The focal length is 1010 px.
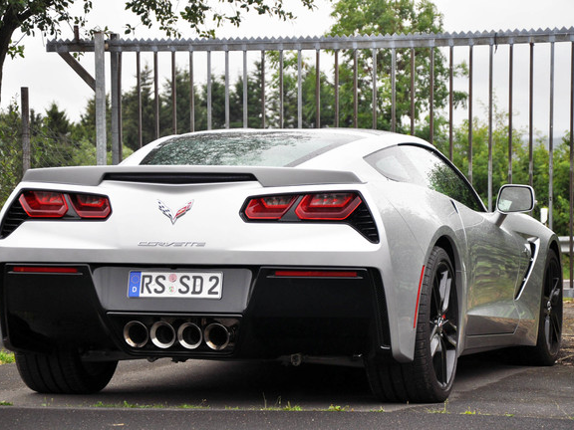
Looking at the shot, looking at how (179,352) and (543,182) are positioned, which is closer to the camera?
(179,352)

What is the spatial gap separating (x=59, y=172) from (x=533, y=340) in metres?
3.31

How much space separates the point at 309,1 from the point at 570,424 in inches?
412

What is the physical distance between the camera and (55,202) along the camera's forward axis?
445 cm

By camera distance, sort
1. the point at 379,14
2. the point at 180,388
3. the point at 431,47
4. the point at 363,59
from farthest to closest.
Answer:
the point at 379,14, the point at 363,59, the point at 431,47, the point at 180,388

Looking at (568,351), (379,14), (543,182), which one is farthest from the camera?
(379,14)

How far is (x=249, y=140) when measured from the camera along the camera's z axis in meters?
5.08

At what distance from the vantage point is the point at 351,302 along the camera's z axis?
417cm

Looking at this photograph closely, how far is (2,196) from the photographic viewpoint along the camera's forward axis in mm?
11560

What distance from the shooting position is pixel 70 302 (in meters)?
4.35

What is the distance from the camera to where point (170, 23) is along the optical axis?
44.7 feet

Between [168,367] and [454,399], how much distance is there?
7.15ft

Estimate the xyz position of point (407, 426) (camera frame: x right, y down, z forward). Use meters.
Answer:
(0.46, 0.81, 3.87)

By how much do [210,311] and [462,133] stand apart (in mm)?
47969

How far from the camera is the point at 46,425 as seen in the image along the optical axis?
3954 mm

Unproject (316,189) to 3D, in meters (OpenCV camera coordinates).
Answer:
(0.12, -0.11, 4.19)

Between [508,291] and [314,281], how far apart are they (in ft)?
7.20

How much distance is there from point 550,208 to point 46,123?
6055 mm

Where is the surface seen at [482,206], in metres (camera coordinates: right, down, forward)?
(1.20, -0.05, 6.15)

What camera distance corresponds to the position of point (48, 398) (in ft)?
15.9

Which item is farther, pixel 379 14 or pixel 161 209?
pixel 379 14

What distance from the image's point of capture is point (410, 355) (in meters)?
4.31
